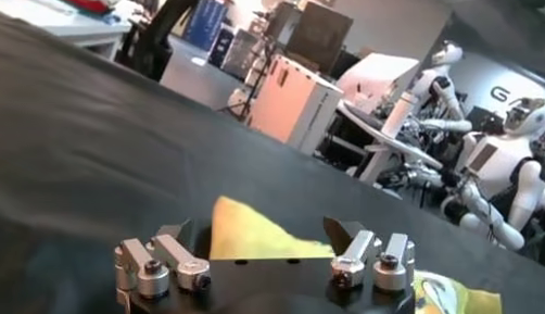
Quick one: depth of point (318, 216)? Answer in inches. Depth: 17.0 in.
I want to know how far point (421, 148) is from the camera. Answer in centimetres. Roughly 293.9 cm from the viewpoint.
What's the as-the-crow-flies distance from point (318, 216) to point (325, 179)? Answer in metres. Roughly 0.145 m in a straight line.
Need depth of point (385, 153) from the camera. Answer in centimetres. I'd estimate 159.5 cm.
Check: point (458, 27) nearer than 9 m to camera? Yes.
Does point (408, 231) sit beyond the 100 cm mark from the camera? No.
